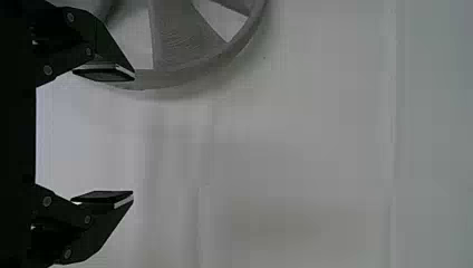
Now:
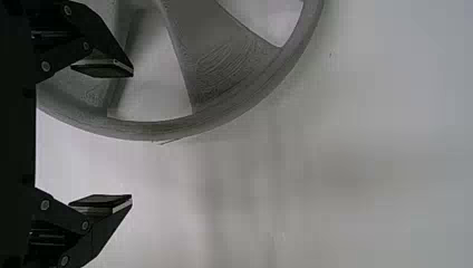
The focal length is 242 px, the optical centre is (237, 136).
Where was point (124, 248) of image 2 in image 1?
[61, 181]
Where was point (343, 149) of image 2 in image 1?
[264, 126]
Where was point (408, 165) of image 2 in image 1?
[309, 148]
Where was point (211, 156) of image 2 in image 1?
[160, 113]
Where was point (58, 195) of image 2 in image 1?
hidden
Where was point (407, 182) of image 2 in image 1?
[307, 160]
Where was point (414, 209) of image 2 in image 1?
[310, 181]
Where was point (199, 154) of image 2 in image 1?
[150, 109]
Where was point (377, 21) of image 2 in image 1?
[298, 43]
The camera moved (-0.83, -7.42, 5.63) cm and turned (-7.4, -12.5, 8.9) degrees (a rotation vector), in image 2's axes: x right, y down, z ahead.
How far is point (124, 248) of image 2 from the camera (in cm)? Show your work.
Match in image 1: (61, 181)
Lens distortion: small
Corrected for the turn = (61, 181) rotated by (7.4, 12.5, -8.9) degrees = (139, 165)
Parallax in y = 165 - 248 = -83 px
Pixels from centre = 165 - 136 = 29 px
Depth = (focal length × move down - pixels from centre × move ahead) / parallax = (242 × (-7.42) - 29 × 5.63) / (-83) = (-1795.64 - 163.27) / (-83) = -1958.91 / (-83) = 23.6 cm
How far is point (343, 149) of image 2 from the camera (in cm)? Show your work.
Match in image 1: (264, 126)
Lens distortion: small
Corrected for the turn = (264, 126) rotated by (7.4, 12.5, -8.9) degrees = (316, 84)
Parallax in y = 84 - 149 = -65 px
Pixels from centre = 84 - 136 = -52 px
Depth = (focal length × move down - pixels from centre × move ahead) / parallax = (242 × (-7.42) - (-52) × 5.63) / (-65) = (-1795.64 - (-292.76)) / (-65) = -1502.88 / (-65) = 23.1 cm
